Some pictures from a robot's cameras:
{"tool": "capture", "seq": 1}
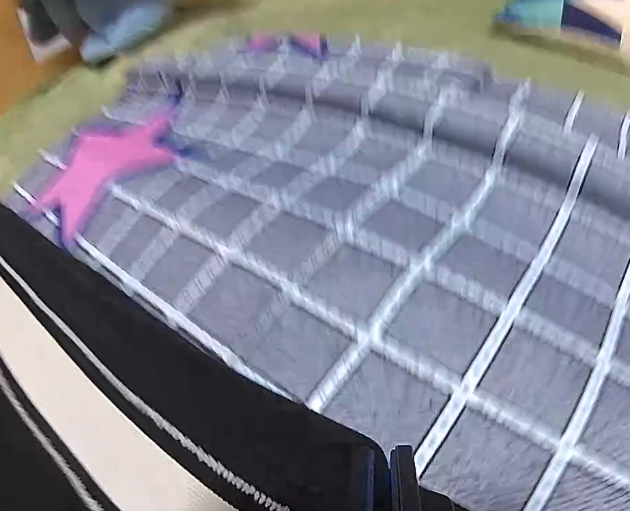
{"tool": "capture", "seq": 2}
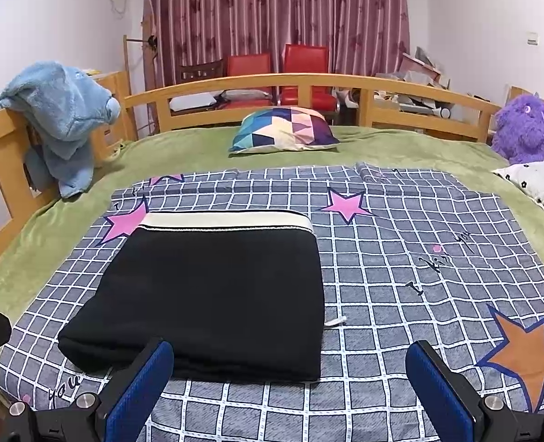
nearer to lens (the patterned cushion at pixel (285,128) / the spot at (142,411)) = the spot at (142,411)
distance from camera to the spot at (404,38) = 79.8 inches
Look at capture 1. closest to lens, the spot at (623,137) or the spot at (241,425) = the spot at (241,425)
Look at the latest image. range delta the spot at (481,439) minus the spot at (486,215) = -19.0 inches
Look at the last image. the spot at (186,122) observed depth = 49.2 inches
